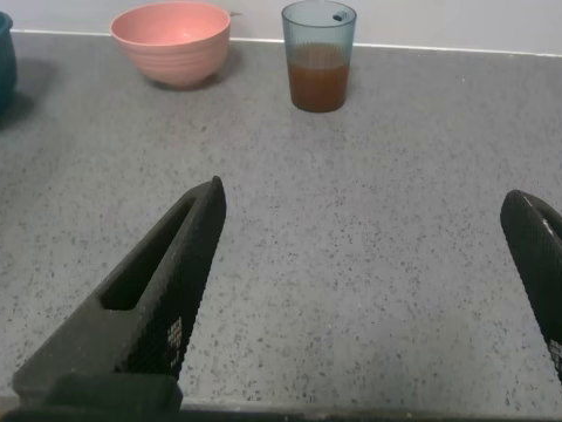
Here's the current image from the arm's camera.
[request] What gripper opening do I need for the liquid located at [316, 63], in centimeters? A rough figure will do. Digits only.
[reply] 7
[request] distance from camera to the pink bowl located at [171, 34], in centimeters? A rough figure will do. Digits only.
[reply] 53
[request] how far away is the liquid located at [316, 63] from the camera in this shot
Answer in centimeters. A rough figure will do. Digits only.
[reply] 43
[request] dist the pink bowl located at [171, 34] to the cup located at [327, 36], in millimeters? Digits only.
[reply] 261
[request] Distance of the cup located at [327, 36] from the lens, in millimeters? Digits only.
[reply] 406
